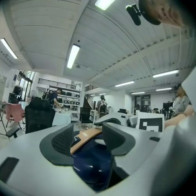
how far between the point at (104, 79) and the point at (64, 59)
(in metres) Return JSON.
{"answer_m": 2.51}

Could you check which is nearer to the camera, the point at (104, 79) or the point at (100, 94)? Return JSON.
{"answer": "point at (104, 79)"}

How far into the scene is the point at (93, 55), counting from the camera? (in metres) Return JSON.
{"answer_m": 1.73}

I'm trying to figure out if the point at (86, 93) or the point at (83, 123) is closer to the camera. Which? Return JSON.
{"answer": "point at (83, 123)"}

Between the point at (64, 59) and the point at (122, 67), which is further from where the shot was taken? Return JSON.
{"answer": "point at (122, 67)"}

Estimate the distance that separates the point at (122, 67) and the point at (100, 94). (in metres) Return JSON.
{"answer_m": 3.57}

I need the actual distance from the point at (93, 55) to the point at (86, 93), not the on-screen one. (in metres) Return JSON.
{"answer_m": 4.44}

